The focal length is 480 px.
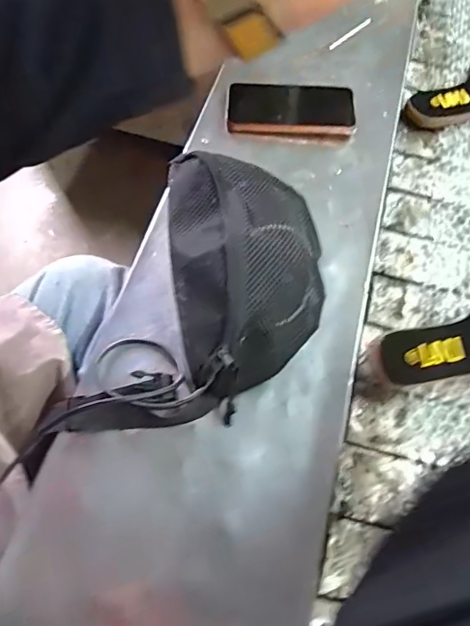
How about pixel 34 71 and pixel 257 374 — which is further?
pixel 257 374

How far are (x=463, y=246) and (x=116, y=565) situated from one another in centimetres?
49.9

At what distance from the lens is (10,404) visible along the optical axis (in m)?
0.485

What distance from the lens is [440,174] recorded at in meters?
0.624

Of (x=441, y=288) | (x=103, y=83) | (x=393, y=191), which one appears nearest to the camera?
(x=103, y=83)

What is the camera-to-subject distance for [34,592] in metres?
0.395

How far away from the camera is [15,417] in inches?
18.92

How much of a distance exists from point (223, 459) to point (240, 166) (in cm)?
31.8

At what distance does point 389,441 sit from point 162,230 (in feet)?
1.046

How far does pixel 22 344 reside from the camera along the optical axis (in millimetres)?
500

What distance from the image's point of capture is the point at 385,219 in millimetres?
588

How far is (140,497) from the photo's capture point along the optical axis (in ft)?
1.355

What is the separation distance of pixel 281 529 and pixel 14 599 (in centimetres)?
22.5

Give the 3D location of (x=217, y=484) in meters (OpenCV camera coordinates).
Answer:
(-0.015, 0.148, 0.417)

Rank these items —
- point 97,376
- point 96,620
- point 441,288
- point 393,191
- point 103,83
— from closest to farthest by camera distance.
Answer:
point 103,83 → point 96,620 → point 97,376 → point 441,288 → point 393,191

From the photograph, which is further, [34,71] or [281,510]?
[281,510]

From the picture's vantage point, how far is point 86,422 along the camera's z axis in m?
0.425

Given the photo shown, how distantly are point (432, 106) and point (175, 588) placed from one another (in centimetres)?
64.6

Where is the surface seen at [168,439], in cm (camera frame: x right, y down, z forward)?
(-5.9, 11.2, 42.8)

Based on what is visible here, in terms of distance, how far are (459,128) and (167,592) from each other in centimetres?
65.3

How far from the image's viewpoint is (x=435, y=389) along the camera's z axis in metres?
0.487

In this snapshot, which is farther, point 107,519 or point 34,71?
point 107,519

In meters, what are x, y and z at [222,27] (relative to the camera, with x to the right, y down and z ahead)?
(-0.006, -0.143, 0.242)
